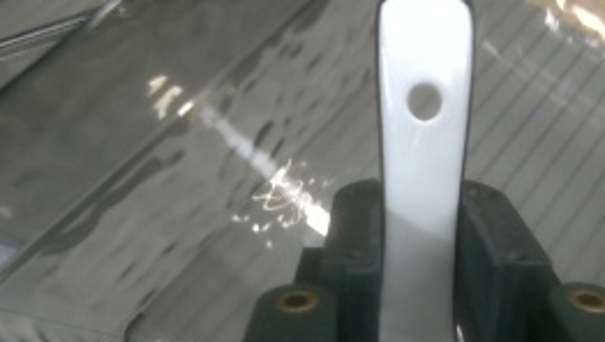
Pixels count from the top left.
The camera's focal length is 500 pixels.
How far away does point column 142, row 218 sit from the point where this was shot?
(A) 0.170 meters
(B) 0.296 meters
Answer: (A) 0.170 meters
Which one is more distant from the lens: point column 370, row 135 or point column 58, row 146?
(A) point column 58, row 146
(B) point column 370, row 135
Answer: (B) point column 370, row 135
Measured from the camera, is point column 262, row 121 farther than point column 587, row 306?
(A) No
(B) Yes
Answer: (B) Yes
